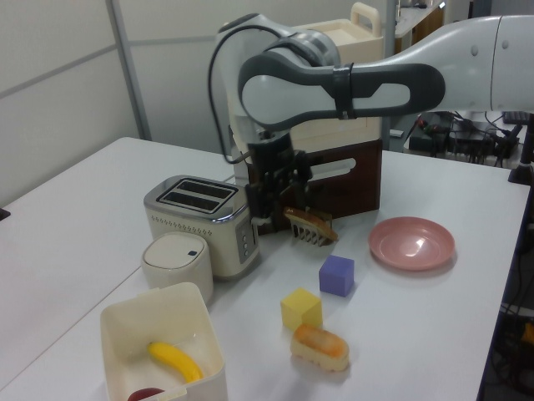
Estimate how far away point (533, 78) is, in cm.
55.7
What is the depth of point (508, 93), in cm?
57.8
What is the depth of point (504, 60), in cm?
56.4
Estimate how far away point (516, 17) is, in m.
0.582
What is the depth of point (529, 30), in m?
0.558
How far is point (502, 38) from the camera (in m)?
0.566
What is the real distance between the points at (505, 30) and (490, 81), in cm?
5.7
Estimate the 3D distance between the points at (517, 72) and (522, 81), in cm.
1.2
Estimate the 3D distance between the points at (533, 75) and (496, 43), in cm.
5.4
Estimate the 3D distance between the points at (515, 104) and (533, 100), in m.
0.019
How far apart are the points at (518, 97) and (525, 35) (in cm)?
6.7
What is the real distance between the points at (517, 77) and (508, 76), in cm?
0.9
